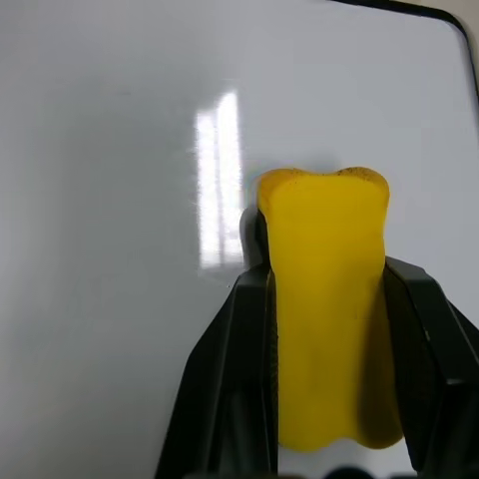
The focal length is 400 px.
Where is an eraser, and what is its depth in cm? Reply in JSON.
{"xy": [325, 298], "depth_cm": 9.0}
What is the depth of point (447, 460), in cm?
6.7
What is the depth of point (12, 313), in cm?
9.7
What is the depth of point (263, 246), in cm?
11.5
